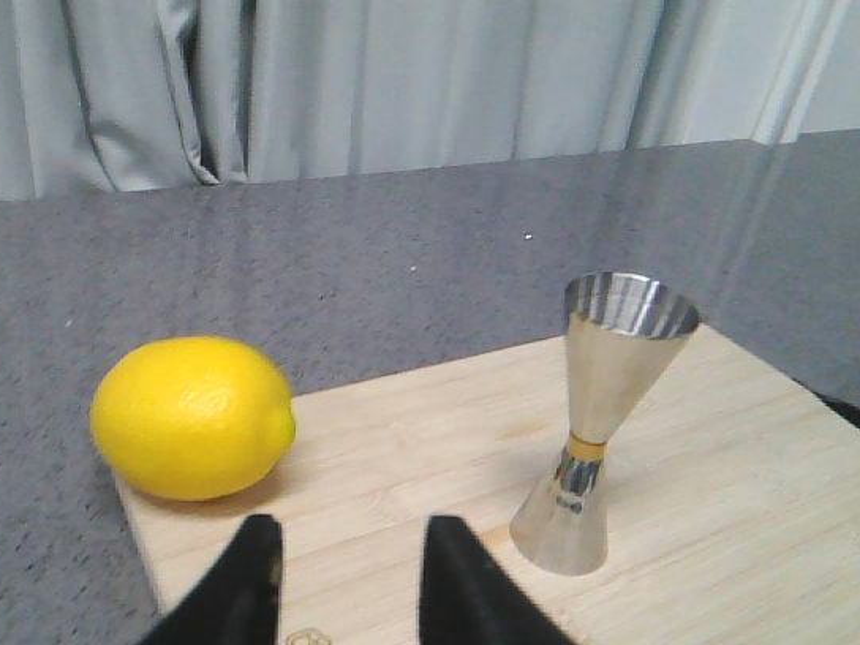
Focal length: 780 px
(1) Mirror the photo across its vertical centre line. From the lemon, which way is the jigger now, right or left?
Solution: left
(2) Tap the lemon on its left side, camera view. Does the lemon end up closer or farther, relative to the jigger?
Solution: closer
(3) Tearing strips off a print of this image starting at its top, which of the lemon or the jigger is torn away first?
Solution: the jigger
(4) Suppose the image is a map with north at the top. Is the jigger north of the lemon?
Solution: yes
